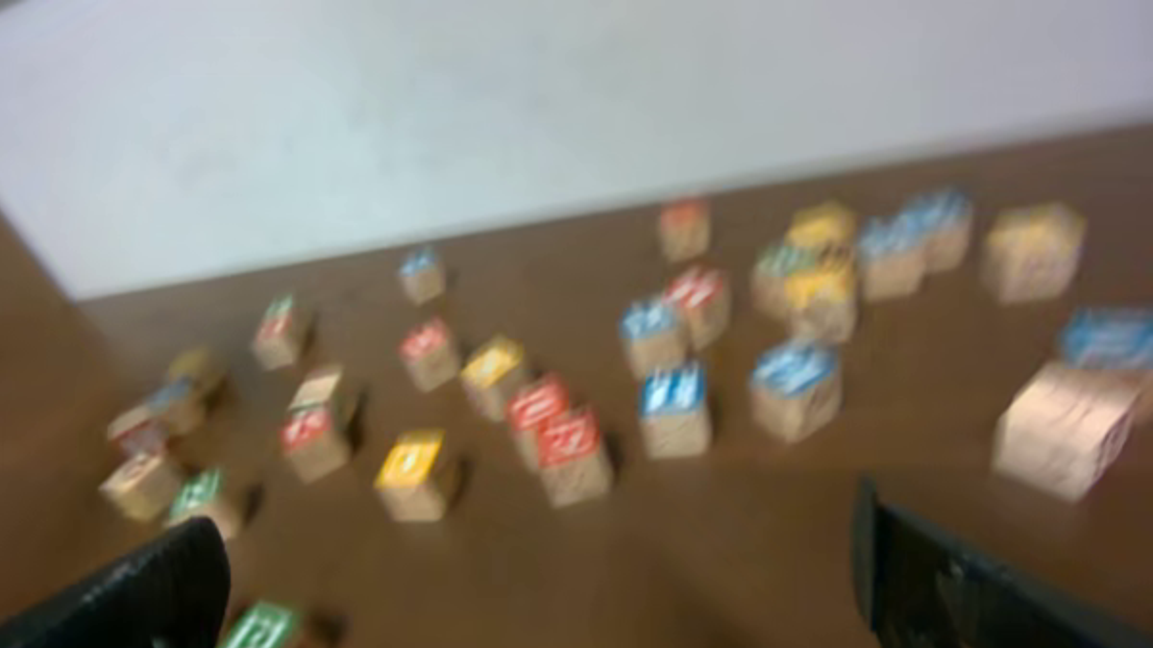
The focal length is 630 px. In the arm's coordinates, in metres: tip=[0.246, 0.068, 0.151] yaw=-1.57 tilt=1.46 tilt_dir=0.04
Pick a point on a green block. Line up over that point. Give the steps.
Green block: at (260, 641)
Where the gripper would land: below the picture
Offset right in the picture ≈ -0.166 m
Offset up in the picture ≈ 0.099 m
Picture right, in the arm's axes = (cos(yaw), sin(yaw)) = (cos(-1.57), sin(-1.57)) = (0.001, -1.000)
Picture up, in the arm's axes = (-sin(yaw), cos(yaw)) = (1.000, 0.001)
Move = offset right · picture right + offset up · picture up = -0.166 · (0.001, -1.000) + 0.099 · (1.000, 0.001) = (0.099, 0.166) m
Target = tip + move = (0.246, 0.068) + (0.099, 0.166) = (0.345, 0.234) m
Length of the move = √(0.099² + 0.166²) = 0.193 m
Lined up before moving (within 0.02 m)? 0.193 ≥ 0.02, so no
